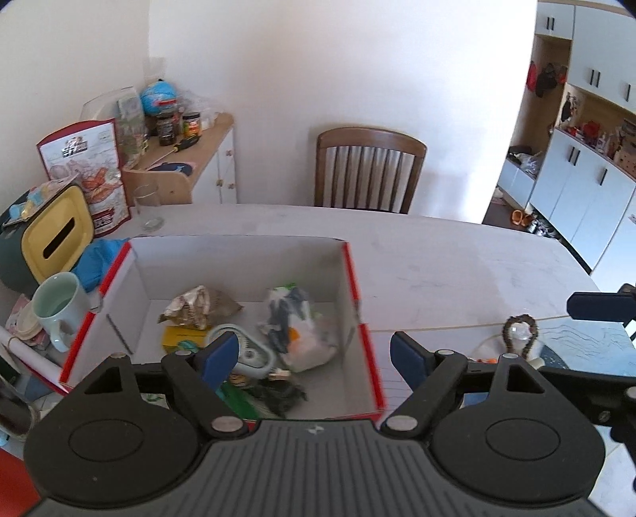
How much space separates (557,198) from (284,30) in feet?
7.914

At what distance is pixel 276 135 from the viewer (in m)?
1.109

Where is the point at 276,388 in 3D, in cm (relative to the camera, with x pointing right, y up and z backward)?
(-3.9, -12.5, -28.3)

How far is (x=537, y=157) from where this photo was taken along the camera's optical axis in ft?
6.893

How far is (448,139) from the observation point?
1152mm

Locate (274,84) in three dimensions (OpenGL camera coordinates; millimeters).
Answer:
(-153, 681, -970)

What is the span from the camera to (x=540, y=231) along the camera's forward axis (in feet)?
6.793

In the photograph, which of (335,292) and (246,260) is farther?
(335,292)

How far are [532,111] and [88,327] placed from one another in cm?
355.7

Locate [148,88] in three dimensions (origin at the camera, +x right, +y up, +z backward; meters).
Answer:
(-0.592, 0.629, -0.801)

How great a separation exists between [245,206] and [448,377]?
22.61 inches

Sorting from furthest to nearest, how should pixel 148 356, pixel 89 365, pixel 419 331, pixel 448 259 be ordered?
pixel 448 259 > pixel 419 331 > pixel 148 356 > pixel 89 365

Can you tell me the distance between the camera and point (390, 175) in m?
1.187

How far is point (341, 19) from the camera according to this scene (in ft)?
2.657

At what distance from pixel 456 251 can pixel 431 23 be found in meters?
0.968

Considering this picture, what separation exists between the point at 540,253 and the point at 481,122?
32.93 inches

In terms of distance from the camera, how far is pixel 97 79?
0.554m

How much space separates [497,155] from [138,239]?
1511mm

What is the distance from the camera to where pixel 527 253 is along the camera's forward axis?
0.569m

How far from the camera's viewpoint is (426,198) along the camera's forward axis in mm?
1346

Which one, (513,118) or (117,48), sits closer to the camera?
(117,48)

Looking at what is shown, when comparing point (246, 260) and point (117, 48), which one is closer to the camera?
point (246, 260)

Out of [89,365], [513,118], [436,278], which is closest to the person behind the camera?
[89,365]
